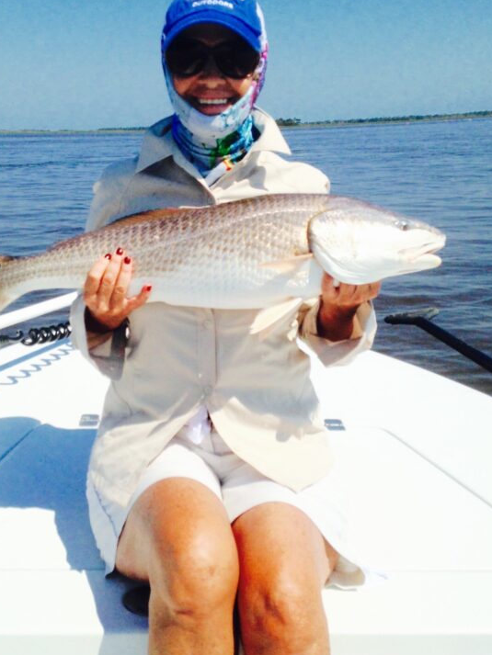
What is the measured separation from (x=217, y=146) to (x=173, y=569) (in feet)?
5.56

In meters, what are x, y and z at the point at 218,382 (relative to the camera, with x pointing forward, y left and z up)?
(2.73, 0.11, -0.22)

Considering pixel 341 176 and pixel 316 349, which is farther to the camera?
pixel 341 176

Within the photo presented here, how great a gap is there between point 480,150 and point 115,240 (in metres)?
39.6

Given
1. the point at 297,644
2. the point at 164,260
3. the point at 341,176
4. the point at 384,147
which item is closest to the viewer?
the point at 297,644

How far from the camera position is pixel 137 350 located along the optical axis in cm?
280

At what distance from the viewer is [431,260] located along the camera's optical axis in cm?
276

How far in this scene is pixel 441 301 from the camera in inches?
429

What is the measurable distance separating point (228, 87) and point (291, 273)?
0.82m

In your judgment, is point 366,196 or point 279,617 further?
point 366,196

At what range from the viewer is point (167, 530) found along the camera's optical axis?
2.24m

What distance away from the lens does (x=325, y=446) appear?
2817 millimetres

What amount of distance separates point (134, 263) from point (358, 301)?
91cm

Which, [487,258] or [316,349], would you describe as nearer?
[316,349]

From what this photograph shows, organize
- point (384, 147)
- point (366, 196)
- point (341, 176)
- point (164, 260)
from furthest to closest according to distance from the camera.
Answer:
1. point (384, 147)
2. point (341, 176)
3. point (366, 196)
4. point (164, 260)

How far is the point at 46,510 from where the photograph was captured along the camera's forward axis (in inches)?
121

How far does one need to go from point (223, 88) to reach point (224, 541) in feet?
5.73

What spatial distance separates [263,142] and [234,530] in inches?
62.0

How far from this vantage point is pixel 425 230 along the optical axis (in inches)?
111

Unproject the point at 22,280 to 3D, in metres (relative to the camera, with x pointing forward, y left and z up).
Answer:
(2.86, 0.95, 0.20)

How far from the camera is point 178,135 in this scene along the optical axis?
292 centimetres

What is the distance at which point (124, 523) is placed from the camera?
2500mm

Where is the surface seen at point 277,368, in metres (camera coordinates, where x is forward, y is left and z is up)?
(2.77, -0.12, -0.16)
